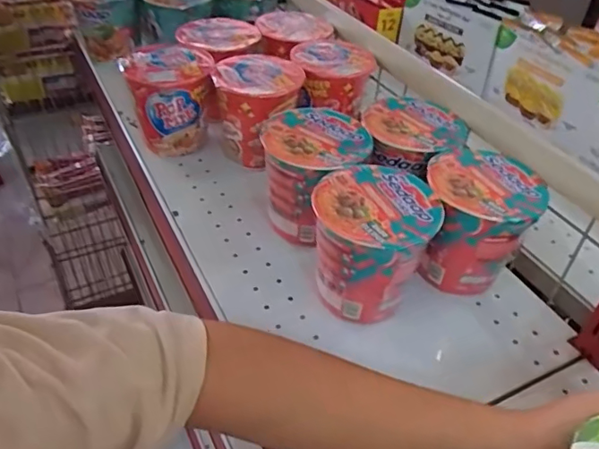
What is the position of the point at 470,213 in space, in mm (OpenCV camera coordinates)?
(143, -9, 449)

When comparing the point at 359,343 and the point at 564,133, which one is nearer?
the point at 359,343

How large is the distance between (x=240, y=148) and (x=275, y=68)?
0.330 ft

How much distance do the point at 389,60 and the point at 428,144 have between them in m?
0.20

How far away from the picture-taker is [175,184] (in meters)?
0.62

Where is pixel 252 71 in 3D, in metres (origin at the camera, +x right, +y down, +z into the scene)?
(-0.055, -0.177, 0.617)

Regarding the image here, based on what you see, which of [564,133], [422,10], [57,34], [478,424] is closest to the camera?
[478,424]

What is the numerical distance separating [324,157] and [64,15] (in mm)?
703

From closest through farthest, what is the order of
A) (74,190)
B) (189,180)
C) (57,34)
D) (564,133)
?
(189,180) → (564,133) → (57,34) → (74,190)

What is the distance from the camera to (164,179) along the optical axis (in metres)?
0.63

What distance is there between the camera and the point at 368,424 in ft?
1.10

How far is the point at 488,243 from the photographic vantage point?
0.47 metres

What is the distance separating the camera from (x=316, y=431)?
0.34m

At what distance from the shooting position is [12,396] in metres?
0.26

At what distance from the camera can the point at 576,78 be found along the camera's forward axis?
66.0 cm

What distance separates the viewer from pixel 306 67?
0.64m

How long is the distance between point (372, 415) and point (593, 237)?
28.2cm

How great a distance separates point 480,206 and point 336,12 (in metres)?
0.43

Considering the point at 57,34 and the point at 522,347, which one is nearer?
the point at 522,347

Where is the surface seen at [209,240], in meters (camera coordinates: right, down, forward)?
(-0.096, 0.017, 0.566)

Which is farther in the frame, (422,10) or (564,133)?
(422,10)

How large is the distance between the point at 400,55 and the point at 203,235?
0.34 meters

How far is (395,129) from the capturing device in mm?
545
